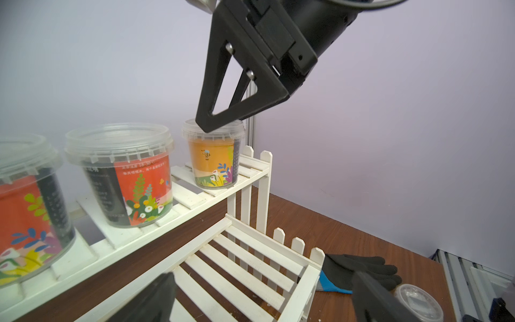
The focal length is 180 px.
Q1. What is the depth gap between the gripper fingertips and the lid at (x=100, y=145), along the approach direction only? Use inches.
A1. 2.0 in.

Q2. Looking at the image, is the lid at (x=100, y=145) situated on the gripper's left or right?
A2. Left.

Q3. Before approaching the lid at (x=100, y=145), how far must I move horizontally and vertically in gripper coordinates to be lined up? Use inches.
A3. Left by 4.1 in and up by 2.0 in.

